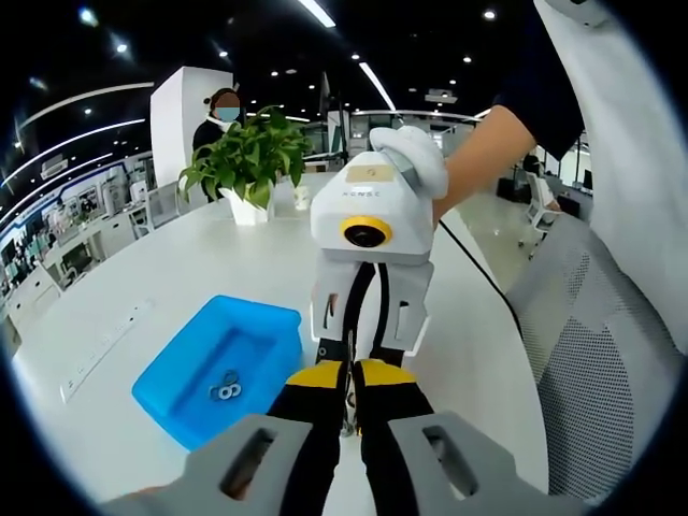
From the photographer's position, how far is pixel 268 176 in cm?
53.4

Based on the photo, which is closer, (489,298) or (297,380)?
(297,380)

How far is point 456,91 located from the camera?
12.486ft

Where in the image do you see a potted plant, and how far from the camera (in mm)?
(247, 160), 490 mm

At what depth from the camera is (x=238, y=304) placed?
9.20 inches

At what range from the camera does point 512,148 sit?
180 millimetres

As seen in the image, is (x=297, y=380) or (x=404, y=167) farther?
(x=404, y=167)

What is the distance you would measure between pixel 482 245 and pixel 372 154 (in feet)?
8.309

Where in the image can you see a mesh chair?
[602,366]

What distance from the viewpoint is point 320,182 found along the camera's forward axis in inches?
49.70

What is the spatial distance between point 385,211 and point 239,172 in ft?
1.711

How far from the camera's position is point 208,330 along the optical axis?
0.718 feet

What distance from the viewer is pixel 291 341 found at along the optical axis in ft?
0.668

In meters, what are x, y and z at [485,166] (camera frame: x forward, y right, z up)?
(0.191, 0.143, 0.097)

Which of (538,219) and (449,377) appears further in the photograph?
(538,219)

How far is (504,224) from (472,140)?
3.407 meters

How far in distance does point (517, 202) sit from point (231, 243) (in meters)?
5.480

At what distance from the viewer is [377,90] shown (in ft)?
13.877

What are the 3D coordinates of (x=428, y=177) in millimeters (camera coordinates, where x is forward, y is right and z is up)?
(116, 45, 46)
